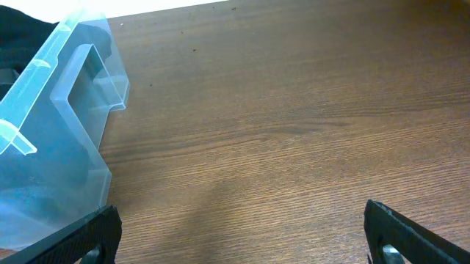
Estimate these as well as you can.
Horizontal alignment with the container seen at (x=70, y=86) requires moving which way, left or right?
left
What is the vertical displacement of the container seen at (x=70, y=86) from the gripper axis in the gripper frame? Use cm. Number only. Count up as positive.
2.3
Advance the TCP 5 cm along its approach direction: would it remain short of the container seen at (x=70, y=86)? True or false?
true
